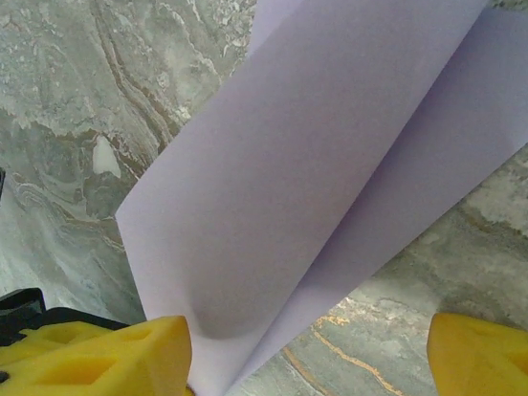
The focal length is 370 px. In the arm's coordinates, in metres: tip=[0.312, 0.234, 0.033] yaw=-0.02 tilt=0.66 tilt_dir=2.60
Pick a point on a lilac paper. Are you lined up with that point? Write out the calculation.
Lilac paper: pixel (521, 66)
Spot straight below the gripper: (343, 307)
Gap right in the image ≈ 0.042 m
Gap up in the image ≈ 0.062 m
Image right, in the arm's axes = (cos(yaw), sin(yaw)) = (cos(-0.02), sin(-0.02)) = (1.000, -0.020)
Image up, in the arm's axes = (-sin(yaw), cos(yaw)) = (0.020, 1.000)
Move = gap right × image right + gap up × image up = 0.042 × (1.000, -0.020) + 0.062 × (0.020, 1.000) = (0.043, 0.061) m
Target = tip + move = (0.312, 0.234) + (0.043, 0.061) = (0.355, 0.295) m
Distance to move = √(0.043² + 0.061²) = 0.075 m
Lined up (within 0.02 m)? 0.075 ≥ 0.02, so no
